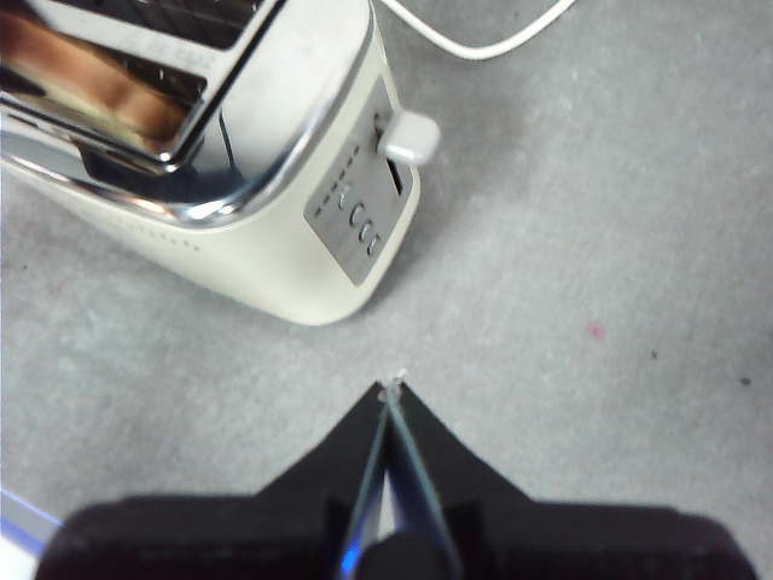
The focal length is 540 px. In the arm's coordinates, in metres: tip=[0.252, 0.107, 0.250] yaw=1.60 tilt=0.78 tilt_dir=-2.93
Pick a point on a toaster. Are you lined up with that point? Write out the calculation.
Toaster: at (234, 138)
Where the gripper would land, going straight down: (461, 482)
Gap right in the picture: about -0.081 m
Gap up in the picture: about 0.130 m
Picture right, in the arm's axes = (cos(yaw), sin(yaw)) = (cos(1.60), sin(1.60)) = (-0.029, 1.000)
Picture up, in the arm's axes = (-sin(yaw), cos(yaw)) = (-1.000, -0.029)
Move = gap right * picture right + gap up * picture up = -0.081 * (-0.029, 1.000) + 0.130 * (-1.000, -0.029) = (-0.128, -0.085) m
New position = tip + move = (0.252, 0.107) + (-0.128, -0.085) = (0.124, 0.022) m
Length of the move = sqrt((-0.128)^2 + (-0.085)^2) = 0.154 m
Lined up (within 0.02 m)? 0.154 >= 0.02, so no
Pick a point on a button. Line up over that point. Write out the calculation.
Button: at (358, 214)
Where the gripper would land, going straight down: (461, 482)
Gap right in the picture: about -0.045 m
Gap up in the picture: about 0.135 m
Picture right, in the arm's axes = (cos(yaw), sin(yaw)) = (cos(1.60), sin(1.60)) = (-0.029, 1.000)
Picture up, in the arm's axes = (-sin(yaw), cos(yaw)) = (-1.000, -0.029)
Move = gap right * picture right + gap up * picture up = -0.045 * (-0.029, 1.000) + 0.135 * (-1.000, -0.029) = (-0.134, -0.049) m
New position = tip + move = (0.252, 0.107) + (-0.134, -0.049) = (0.118, 0.058) m
Length of the move = sqrt((-0.134)^2 + (-0.049)^2) = 0.143 m
Lined up to begin with (within 0.02 m)? 0.143 >= 0.02, so no
